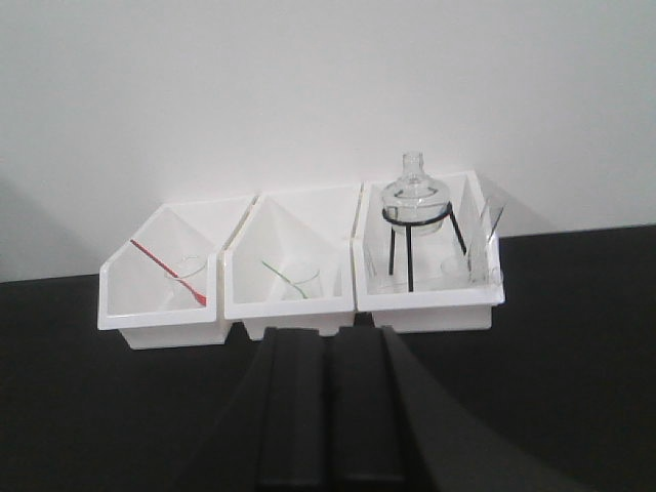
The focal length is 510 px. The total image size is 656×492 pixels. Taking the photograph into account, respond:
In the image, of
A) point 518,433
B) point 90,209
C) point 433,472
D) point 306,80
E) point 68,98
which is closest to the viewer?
point 433,472

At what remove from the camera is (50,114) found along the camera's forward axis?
74.1 centimetres

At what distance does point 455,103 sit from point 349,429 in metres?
0.630

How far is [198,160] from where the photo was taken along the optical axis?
0.746 metres

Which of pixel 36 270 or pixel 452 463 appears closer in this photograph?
pixel 452 463

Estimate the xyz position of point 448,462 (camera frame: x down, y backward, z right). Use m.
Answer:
(0.031, -0.068, 0.016)

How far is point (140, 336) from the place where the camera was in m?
0.638

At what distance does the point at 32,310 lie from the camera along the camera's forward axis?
80.4 cm

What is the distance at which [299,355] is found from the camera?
3.99 inches

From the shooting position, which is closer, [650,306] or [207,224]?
[650,306]

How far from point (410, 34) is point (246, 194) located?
0.323 meters

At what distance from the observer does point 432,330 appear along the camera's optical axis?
578mm

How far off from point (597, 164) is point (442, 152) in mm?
200

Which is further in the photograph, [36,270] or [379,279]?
[36,270]

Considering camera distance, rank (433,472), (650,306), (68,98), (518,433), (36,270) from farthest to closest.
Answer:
(36,270) → (68,98) → (650,306) → (518,433) → (433,472)

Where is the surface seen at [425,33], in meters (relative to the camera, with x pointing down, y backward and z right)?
(-0.242, -0.624, 0.121)

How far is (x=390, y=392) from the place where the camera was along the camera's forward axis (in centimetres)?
9.3

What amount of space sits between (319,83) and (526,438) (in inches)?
18.68

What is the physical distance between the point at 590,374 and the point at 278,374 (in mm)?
486

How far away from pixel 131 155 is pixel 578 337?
0.636 meters

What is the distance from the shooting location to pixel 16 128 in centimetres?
76.0

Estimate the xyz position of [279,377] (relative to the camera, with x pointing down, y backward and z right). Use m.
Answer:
(0.027, -0.093, -0.009)

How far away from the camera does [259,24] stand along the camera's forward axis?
0.645 metres
